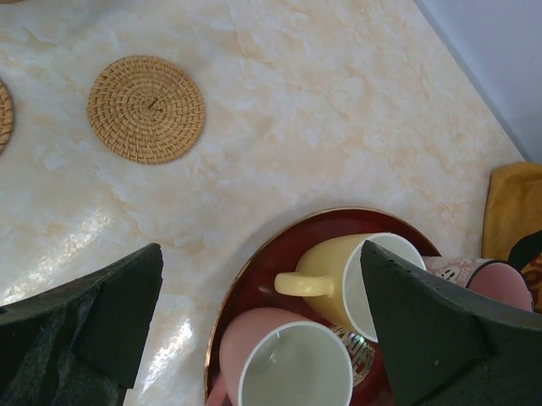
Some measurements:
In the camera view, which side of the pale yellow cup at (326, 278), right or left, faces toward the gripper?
left
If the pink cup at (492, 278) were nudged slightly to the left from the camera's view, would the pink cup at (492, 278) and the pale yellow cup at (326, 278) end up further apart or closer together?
closer together
